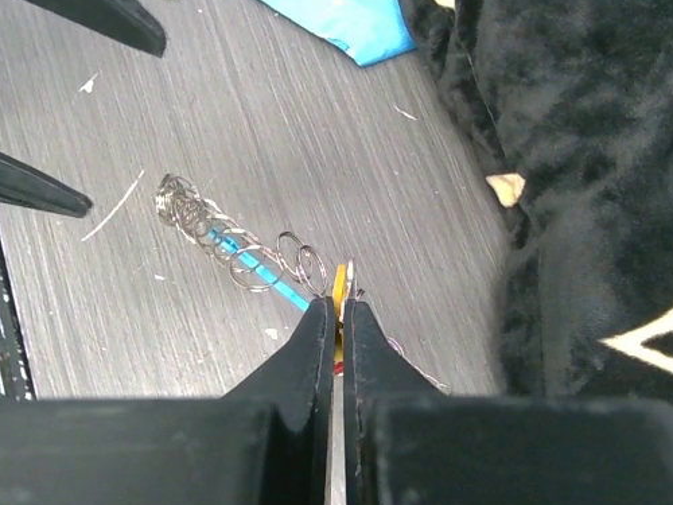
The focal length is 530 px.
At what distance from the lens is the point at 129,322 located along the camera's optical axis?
0.441m

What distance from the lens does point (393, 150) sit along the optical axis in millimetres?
498

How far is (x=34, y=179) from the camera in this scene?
155mm

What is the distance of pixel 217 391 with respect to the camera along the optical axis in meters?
0.436

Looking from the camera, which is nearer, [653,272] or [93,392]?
[653,272]

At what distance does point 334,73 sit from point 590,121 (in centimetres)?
24.6

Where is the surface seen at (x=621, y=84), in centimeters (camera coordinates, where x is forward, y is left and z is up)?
(34.2, -18.8, 11.1)

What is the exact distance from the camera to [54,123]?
471mm

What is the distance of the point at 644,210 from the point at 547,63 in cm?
13.1

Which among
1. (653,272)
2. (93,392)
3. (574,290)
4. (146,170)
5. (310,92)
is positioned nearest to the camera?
(653,272)

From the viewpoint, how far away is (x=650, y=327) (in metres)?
0.325

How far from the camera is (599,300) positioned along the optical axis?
34.6cm

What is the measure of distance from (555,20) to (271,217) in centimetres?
27.2

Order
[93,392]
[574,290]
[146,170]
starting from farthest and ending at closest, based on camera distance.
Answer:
[146,170] → [93,392] → [574,290]

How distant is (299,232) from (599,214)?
24.3cm

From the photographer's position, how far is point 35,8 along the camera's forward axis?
493 mm

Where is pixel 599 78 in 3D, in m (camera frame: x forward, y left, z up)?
(0.352, -0.179, 0.118)

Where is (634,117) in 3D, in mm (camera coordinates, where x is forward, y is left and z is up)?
(335, -193, 87)

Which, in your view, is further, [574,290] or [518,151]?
[518,151]

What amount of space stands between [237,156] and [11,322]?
0.758 ft

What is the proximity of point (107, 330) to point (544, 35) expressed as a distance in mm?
410

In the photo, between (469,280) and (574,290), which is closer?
(574,290)

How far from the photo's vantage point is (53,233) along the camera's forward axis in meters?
0.450
